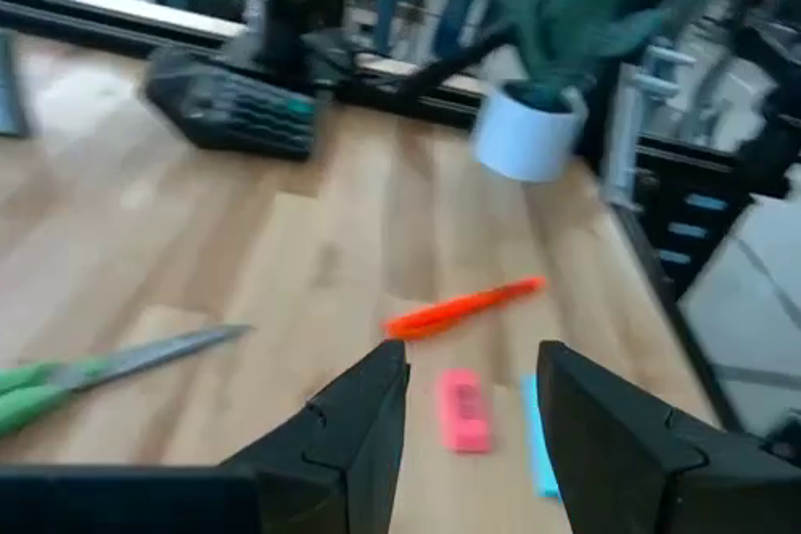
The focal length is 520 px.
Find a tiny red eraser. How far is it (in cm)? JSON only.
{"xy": [462, 412], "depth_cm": 29.5}
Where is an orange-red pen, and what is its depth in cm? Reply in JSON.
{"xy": [462, 309], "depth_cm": 35.3}
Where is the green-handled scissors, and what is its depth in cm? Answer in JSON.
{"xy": [45, 386], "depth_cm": 24.4}
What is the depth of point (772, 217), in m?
2.873
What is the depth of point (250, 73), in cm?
53.3
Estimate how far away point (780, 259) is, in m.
2.518
